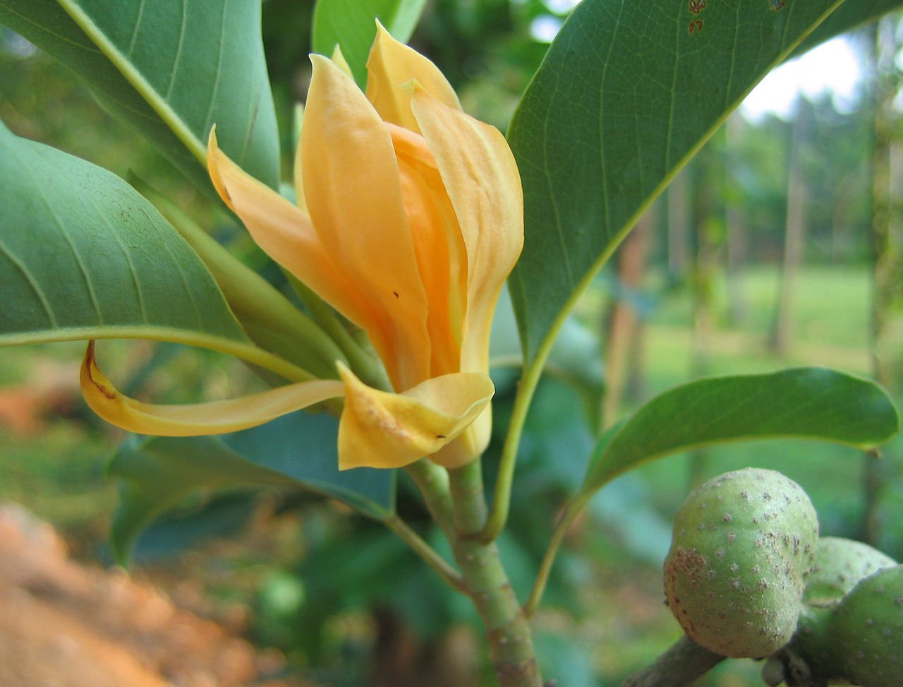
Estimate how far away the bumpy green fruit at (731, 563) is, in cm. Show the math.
Opposite edges: (747, 467), (747, 658)
True size ≈ 2.0 cm
Size in the image = 658 - 467 = 191 px
Focal length ≈ 870 px
Depth = focal length · true size / size in the image = 870 · 2.0 / 191 = 9.1 cm
